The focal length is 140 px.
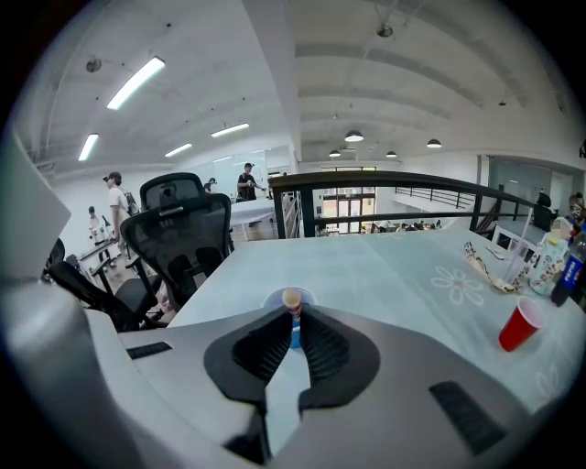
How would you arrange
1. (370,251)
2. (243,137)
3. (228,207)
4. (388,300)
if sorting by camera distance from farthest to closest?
(243,137) > (228,207) > (370,251) > (388,300)

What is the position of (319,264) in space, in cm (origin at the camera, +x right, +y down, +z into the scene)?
(7.5, 8.7, 42.3)

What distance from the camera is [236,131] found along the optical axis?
12.642 feet

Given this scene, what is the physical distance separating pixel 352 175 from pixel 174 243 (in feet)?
3.14

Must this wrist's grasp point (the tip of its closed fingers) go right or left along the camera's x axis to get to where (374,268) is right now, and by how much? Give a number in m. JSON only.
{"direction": "right", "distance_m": 0.238}

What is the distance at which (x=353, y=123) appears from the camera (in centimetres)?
422.6

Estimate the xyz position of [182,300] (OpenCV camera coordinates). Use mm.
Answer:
(-661, 378, 638)

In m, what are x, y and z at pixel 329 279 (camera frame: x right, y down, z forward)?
(0.090, 0.115, 0.352)

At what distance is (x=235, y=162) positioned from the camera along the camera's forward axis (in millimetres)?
4481

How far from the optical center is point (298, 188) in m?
0.68

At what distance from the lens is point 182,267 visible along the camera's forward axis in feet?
2.04

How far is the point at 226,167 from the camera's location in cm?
450.6

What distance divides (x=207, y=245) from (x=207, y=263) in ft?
0.34

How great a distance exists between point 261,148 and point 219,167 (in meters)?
1.73

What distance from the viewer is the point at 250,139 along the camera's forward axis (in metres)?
4.12

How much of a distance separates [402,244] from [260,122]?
516.3 cm

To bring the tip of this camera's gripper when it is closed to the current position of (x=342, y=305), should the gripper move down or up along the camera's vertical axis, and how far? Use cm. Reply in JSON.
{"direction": "down", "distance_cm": 9.5}

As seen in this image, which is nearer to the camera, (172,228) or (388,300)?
(388,300)

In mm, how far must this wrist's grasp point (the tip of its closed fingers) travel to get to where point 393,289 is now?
312

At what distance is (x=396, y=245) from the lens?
1.546 feet

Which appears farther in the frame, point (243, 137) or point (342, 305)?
point (243, 137)

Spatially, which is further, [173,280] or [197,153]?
[197,153]

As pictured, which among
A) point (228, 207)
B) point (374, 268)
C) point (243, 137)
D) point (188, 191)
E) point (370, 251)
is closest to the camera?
point (374, 268)

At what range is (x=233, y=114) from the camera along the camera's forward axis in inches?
130.99

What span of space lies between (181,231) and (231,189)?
4844 millimetres

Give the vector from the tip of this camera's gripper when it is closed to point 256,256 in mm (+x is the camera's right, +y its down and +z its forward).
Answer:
(-136, 23, 397)

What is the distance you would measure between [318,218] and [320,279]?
0.46 metres
